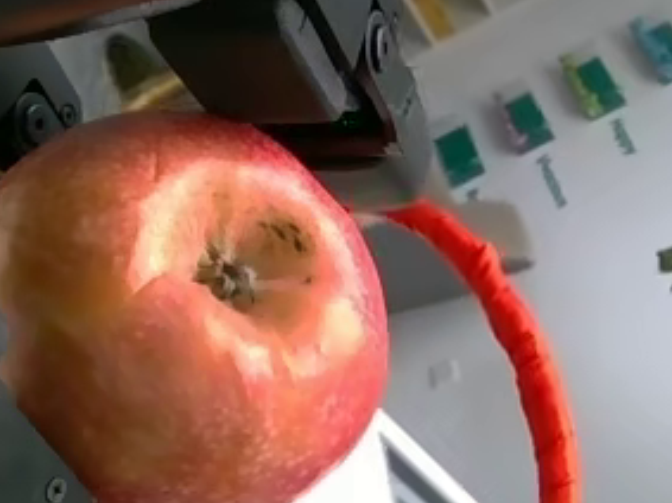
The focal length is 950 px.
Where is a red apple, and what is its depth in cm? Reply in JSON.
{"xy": [184, 288], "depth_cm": 12.4}
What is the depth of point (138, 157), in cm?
13.2
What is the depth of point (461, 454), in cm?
284.5
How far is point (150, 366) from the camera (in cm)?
11.9
